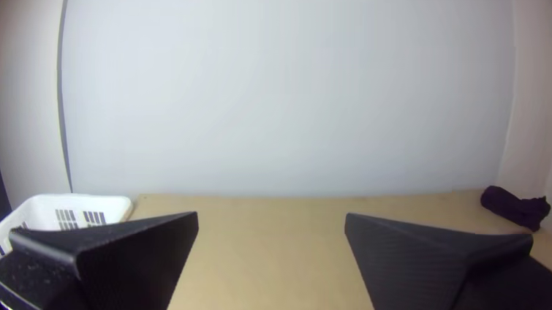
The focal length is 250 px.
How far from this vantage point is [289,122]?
27.50 inches

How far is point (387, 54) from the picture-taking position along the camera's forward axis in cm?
67.1

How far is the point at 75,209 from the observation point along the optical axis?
0.519 metres

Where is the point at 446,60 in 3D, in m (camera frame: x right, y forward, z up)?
(0.603, 0.695, 0.333)

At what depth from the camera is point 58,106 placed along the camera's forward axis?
0.615 metres

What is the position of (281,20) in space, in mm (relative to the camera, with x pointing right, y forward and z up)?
(16, 619, 368)

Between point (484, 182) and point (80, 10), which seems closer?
point (80, 10)

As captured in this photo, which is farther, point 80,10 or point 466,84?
point 466,84

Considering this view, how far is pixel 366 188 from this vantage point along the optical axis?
78.3cm

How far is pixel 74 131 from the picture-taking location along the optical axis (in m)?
0.647

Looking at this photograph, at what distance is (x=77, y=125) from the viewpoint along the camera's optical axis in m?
0.643

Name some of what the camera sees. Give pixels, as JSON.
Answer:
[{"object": "dark cloth", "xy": [515, 208]}]

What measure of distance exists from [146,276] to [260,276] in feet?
1.155

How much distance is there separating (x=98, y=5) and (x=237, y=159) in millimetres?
689

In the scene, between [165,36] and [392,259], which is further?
[165,36]

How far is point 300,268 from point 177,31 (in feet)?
2.152

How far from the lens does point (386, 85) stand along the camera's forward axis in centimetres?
69.6

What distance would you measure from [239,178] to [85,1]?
80.0 cm
